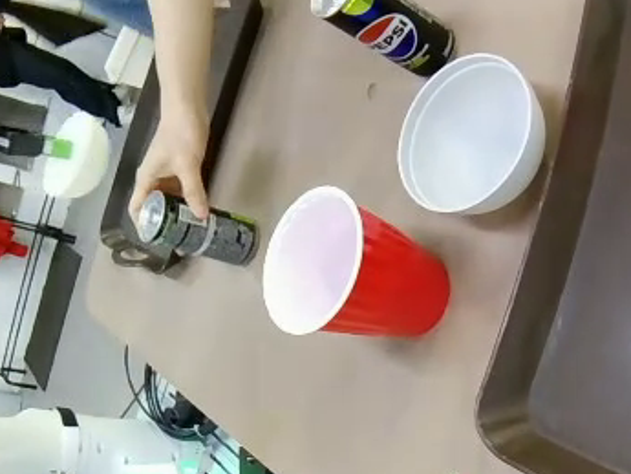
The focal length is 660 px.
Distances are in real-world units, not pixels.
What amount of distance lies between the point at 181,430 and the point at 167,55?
0.56 metres

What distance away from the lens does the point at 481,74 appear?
17.73 inches

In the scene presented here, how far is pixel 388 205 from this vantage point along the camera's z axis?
1.794 feet

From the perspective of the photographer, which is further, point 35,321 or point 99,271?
point 35,321

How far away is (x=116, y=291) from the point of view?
37.70 inches

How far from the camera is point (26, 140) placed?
78.7 cm

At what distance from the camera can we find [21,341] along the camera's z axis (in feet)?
13.63

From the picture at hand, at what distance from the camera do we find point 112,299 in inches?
37.74

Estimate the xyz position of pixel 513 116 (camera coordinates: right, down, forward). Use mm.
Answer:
(143, -88, 463)

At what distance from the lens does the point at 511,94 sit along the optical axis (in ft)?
1.48

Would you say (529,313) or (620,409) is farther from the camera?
(529,313)

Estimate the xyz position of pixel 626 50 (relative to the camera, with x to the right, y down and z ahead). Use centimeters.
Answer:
(20.5, -12.5, 39.5)

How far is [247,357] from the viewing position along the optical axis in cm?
64.8

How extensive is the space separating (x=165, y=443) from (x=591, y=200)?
0.75m

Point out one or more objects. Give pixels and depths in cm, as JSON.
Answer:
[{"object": "dark can", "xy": [381, 15], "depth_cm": 47.6}]

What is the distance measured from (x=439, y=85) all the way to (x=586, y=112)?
0.367 ft

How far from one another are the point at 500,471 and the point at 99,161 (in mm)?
622

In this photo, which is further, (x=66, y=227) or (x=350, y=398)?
(x=66, y=227)
